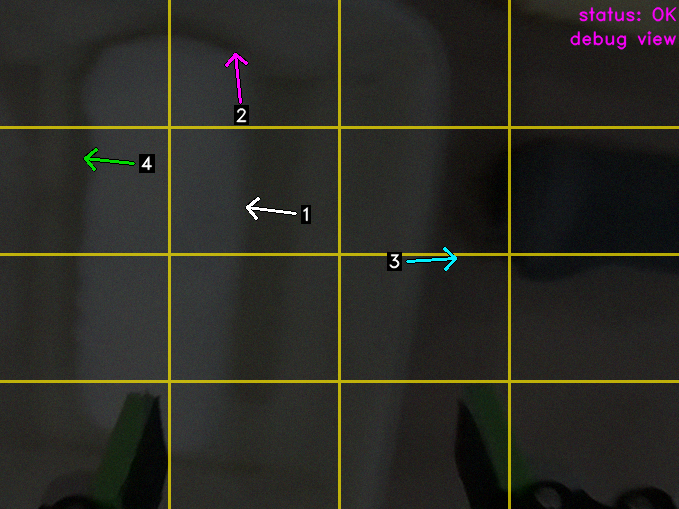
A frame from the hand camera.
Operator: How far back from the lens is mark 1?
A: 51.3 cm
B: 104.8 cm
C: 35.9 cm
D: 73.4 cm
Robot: C
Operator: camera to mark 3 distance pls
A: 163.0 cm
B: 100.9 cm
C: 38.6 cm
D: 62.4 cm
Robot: C
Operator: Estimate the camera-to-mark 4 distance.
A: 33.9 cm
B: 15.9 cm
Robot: A
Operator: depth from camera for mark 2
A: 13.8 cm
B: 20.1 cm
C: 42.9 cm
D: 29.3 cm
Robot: D
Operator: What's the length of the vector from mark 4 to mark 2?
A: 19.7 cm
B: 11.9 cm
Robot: B
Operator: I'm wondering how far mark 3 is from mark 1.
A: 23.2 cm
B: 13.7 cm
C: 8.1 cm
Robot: B
